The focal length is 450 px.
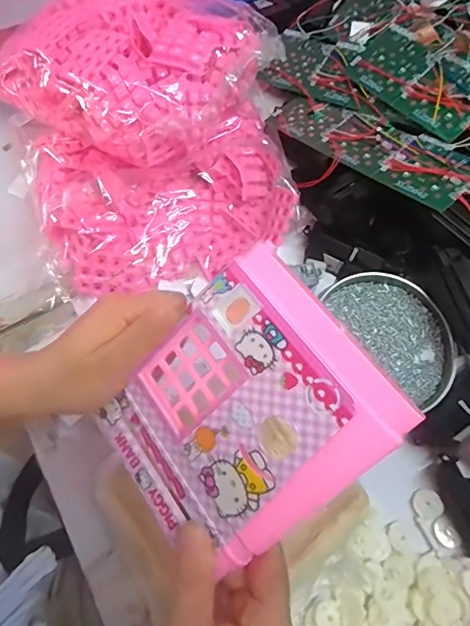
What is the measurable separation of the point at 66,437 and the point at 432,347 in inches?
13.95

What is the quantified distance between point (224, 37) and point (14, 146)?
26.9cm

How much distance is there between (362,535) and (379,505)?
0.030m

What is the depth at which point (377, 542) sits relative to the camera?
410mm

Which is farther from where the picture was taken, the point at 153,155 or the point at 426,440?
the point at 426,440

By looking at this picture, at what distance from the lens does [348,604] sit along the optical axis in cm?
39.1

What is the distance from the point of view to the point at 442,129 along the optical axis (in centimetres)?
41.5

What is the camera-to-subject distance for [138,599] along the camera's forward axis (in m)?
0.362

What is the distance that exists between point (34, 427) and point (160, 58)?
13.87 inches

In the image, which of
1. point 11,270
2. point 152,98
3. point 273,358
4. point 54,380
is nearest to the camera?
point 273,358

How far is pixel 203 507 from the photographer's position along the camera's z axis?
0.270 m

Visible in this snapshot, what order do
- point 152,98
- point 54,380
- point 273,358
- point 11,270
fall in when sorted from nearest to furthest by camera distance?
point 273,358, point 54,380, point 152,98, point 11,270

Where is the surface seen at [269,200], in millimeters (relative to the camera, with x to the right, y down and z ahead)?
(37, -123, 478)

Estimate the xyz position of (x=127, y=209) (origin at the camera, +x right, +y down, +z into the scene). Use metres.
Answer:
(-0.106, -0.103, 0.433)

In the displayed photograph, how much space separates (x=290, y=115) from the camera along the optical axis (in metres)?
0.481

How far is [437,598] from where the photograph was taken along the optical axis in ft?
1.276

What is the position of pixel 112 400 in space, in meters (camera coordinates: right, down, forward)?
(-0.080, 0.056, 0.299)

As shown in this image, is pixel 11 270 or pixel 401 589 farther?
pixel 11 270

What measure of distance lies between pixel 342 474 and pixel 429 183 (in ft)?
0.891

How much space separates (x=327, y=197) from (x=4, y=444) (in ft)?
1.378

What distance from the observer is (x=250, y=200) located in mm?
470

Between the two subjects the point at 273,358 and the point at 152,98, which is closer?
the point at 273,358

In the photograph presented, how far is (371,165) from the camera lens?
419mm
